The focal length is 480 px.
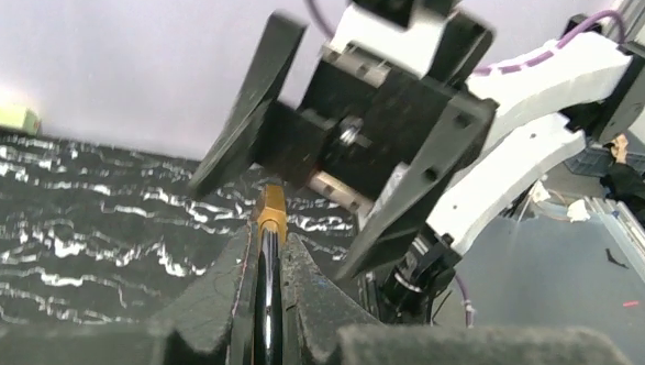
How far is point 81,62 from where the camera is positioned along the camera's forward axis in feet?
2.403

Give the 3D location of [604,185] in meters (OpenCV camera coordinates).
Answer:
(1.440, 0.014, 2.570)

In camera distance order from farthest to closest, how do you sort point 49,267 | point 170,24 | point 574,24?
point 170,24
point 49,267
point 574,24

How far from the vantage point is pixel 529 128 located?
0.564m

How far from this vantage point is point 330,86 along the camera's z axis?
29.8 cm

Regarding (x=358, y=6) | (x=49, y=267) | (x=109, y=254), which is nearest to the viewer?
(x=358, y=6)

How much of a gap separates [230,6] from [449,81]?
457 mm

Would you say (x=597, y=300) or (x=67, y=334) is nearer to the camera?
(x=67, y=334)

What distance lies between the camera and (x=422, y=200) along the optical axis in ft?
0.830

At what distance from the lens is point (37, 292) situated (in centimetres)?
55.5

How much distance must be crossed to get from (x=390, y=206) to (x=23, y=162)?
2.285 ft

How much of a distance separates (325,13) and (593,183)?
2.342 metres

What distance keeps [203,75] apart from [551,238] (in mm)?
676

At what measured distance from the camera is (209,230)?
705 mm

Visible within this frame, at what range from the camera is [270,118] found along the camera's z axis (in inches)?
11.66

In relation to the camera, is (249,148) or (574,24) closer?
(249,148)

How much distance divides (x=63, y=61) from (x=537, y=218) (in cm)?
88.7

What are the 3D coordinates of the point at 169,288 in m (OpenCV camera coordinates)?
(-0.202, 0.140, 0.611)

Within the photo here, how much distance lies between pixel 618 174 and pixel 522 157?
7.584ft

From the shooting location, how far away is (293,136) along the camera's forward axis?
0.302 metres

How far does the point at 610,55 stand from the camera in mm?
480

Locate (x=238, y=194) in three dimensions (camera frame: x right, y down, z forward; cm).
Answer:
(-14.0, 1.9, 78.2)

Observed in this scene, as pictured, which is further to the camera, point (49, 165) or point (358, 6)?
point (49, 165)
